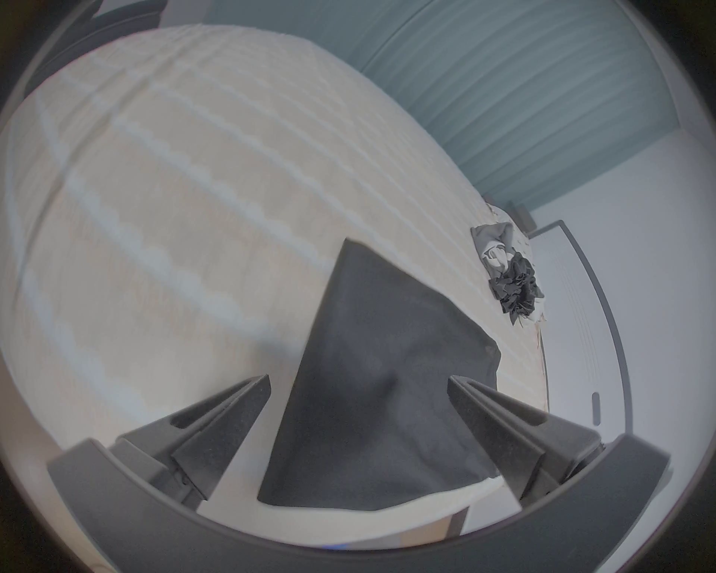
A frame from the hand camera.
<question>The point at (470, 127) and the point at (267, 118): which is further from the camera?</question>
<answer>point at (470, 127)</answer>
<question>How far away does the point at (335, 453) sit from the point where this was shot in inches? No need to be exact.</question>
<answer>4</answer>
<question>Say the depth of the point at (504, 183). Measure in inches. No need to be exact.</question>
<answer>48</answer>
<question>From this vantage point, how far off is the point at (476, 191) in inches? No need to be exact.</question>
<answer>40</answer>
